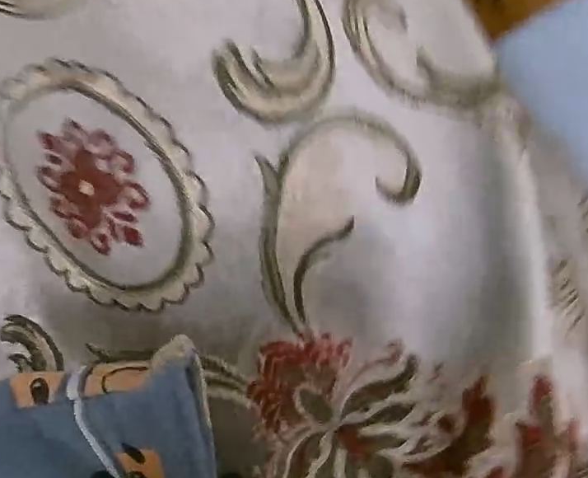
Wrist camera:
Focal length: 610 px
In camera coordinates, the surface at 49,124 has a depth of 19 centimetres.
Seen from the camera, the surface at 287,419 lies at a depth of 21 centimetres.
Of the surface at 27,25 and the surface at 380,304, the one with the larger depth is the surface at 380,304.
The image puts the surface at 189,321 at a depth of 21 centimetres.
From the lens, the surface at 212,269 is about 20 centimetres away.
